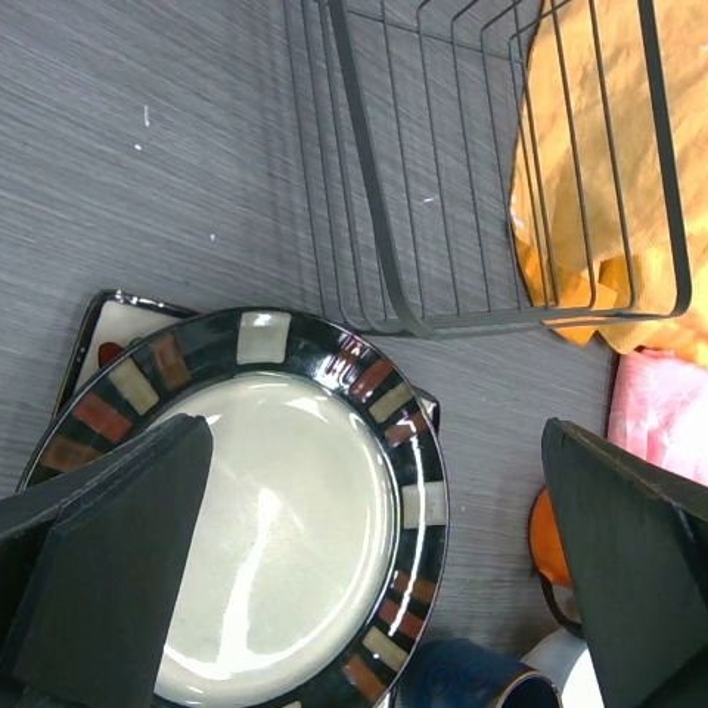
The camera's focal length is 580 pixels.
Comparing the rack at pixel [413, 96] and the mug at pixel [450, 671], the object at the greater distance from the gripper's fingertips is the rack.
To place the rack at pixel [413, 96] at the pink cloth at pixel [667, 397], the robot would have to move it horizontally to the right in the image.
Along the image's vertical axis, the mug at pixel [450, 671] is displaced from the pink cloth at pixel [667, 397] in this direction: down.
